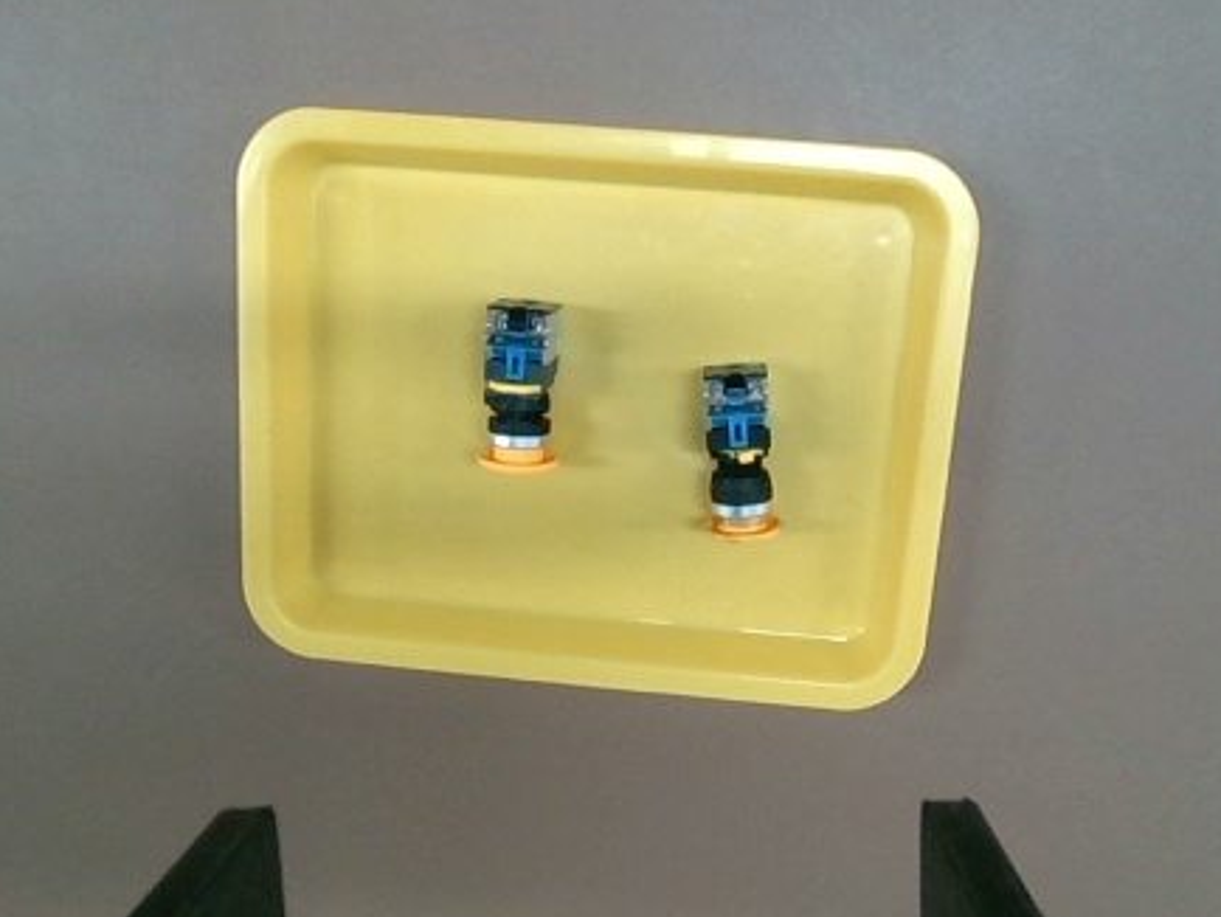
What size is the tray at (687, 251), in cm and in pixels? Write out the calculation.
Physical size ≈ 33.1 cm
Opposite edges: (239, 375), (951, 437)
Size in the image = √((951 - 239)² + (437 - 375)²) = 715 px
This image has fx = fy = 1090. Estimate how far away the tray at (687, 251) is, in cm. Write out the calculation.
Depth = focal length × physical size / size in the image = 1090 × 33.1 / 715 = 50.5 cm
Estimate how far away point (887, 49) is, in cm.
48.3
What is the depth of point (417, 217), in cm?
51.6
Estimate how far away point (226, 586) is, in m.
0.564
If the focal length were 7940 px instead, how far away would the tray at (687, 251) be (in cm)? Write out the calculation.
Depth = focal length × physical size / size in the image = 7940 × 33.1 / 715 = 367.6 cm
